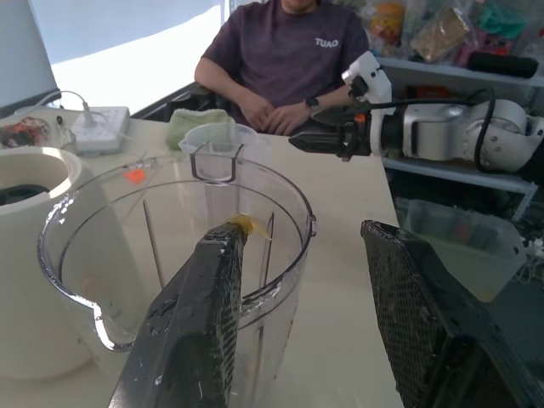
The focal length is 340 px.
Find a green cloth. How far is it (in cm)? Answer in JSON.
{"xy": [185, 119], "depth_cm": 69.2}
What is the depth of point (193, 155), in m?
0.230
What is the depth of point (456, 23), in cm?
117.0
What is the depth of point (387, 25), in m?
1.305
